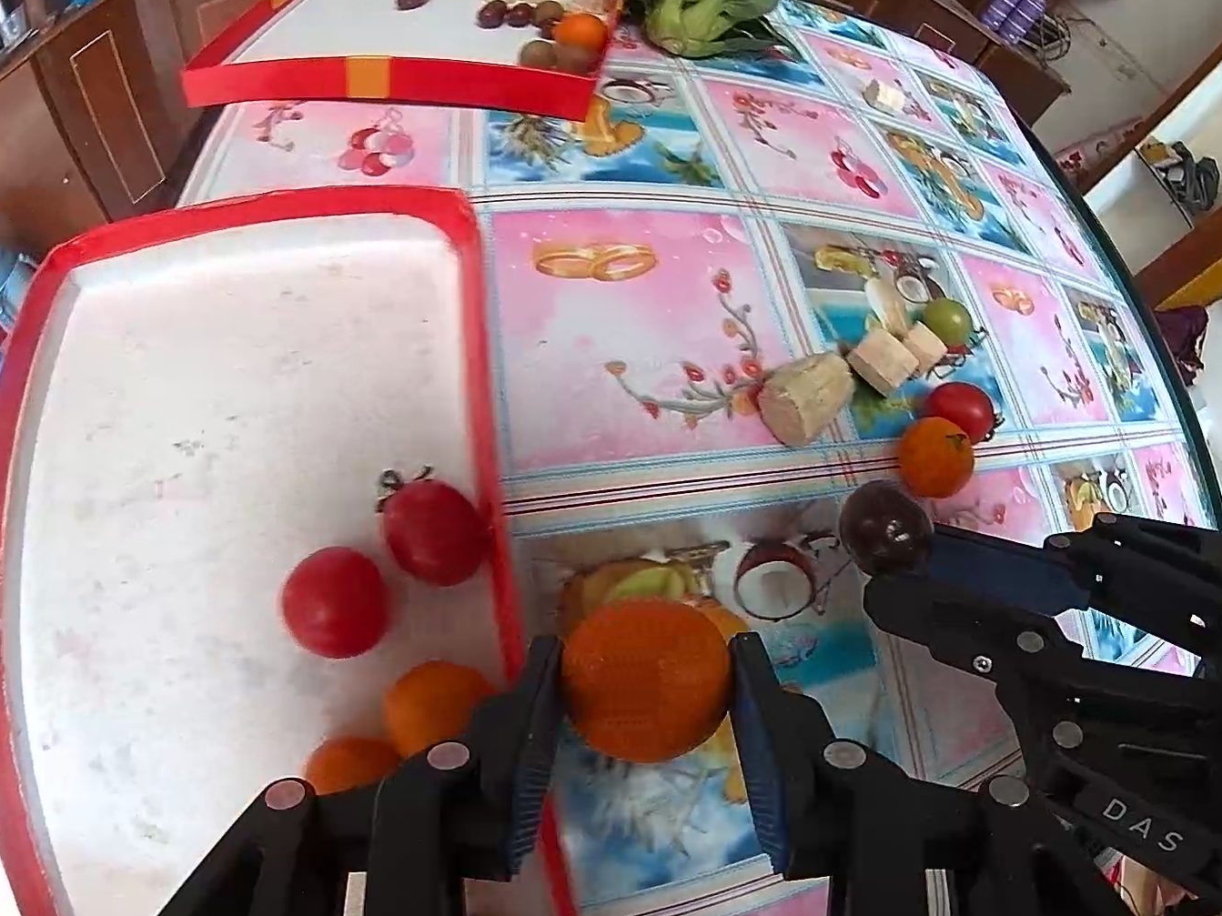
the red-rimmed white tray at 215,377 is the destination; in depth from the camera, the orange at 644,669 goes farther
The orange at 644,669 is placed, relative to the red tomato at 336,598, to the right in this shot.
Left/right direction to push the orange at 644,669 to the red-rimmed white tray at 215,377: left.
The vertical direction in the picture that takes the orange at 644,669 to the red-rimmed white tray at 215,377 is up.
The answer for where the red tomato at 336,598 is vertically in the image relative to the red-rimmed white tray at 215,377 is down.
